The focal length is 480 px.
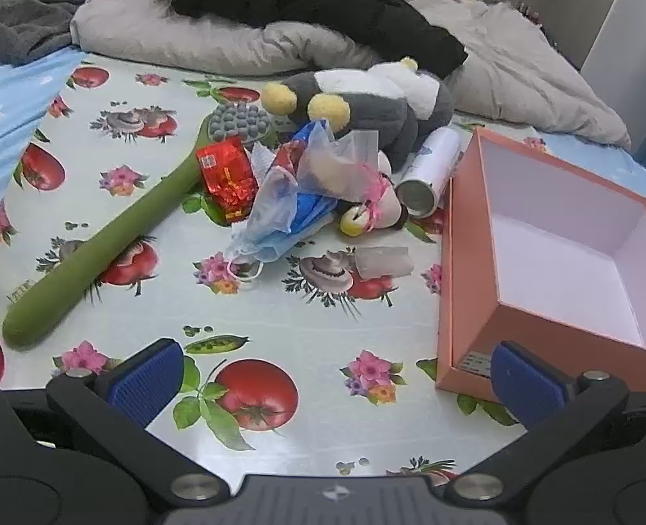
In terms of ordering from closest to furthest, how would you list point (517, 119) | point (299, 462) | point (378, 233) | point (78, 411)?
point (78, 411)
point (299, 462)
point (378, 233)
point (517, 119)

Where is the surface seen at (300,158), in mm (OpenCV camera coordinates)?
(-23, -107, 486)

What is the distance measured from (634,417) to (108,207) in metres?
0.525

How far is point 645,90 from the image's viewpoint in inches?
77.84

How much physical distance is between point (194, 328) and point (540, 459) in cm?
38.5

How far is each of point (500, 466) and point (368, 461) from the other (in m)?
0.325

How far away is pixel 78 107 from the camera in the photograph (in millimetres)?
599

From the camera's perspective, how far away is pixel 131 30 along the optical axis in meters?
0.738

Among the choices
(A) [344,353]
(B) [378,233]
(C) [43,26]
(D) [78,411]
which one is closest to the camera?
(D) [78,411]

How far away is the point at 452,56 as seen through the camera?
0.796m

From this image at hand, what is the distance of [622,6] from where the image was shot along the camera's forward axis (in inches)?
63.63

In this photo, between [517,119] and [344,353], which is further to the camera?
[517,119]

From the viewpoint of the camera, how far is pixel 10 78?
619 mm

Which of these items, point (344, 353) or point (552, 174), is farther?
point (552, 174)

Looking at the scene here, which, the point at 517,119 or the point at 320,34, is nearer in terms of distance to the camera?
the point at 320,34

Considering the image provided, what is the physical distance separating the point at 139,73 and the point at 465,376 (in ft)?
2.168

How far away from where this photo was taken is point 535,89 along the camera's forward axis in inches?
39.11

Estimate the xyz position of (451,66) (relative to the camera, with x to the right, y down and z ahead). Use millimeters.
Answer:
(237, -361, 814)

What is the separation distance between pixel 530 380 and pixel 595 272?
633 millimetres

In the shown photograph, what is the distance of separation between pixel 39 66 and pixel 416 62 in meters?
0.663

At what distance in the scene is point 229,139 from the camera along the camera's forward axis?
55.9cm

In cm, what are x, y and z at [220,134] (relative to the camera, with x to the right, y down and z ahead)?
(-12.9, -15.8, 57.3)

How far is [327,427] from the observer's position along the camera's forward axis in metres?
0.380
